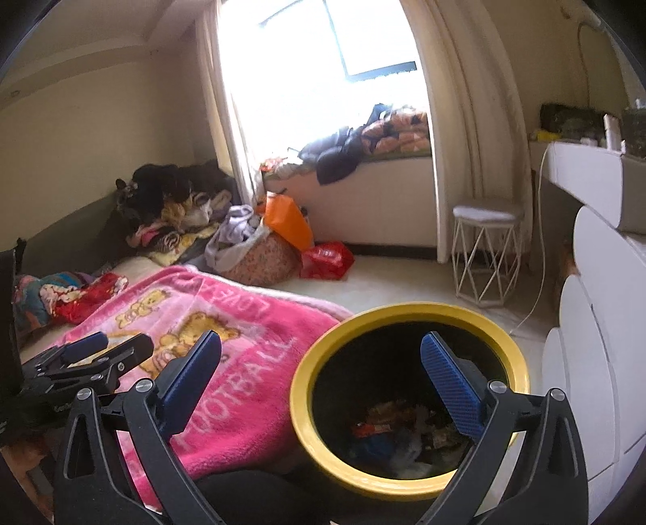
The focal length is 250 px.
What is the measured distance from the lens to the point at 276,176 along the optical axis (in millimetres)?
1858

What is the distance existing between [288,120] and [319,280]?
67.76 inches

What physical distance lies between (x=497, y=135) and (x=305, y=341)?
1244mm

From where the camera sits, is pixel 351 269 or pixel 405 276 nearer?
pixel 405 276

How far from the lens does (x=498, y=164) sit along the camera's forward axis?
0.92m

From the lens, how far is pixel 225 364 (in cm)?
34.3

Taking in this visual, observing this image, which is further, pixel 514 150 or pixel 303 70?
pixel 303 70

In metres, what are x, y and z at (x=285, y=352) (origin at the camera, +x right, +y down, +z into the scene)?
(-0.054, 0.129, 0.350)

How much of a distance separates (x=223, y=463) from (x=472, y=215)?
1064mm

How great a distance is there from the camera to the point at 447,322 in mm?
312

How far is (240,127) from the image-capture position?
169.4cm

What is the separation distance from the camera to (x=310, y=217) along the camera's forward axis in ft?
6.03

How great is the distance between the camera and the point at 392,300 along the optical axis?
1.23 m

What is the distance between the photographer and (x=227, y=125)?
65.01 inches

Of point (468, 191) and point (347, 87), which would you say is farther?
point (347, 87)

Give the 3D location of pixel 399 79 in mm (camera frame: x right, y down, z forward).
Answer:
(652, -1558, 1574)

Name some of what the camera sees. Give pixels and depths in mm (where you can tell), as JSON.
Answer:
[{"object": "pink teddy-bear blanket", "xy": [226, 324], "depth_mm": 455}, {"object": "orange bag", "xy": [286, 219], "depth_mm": 1608}, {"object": "white wire stool", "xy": [485, 249]}, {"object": "red bag", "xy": [327, 258], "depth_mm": 1600}]

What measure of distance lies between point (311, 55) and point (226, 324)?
257.5 cm
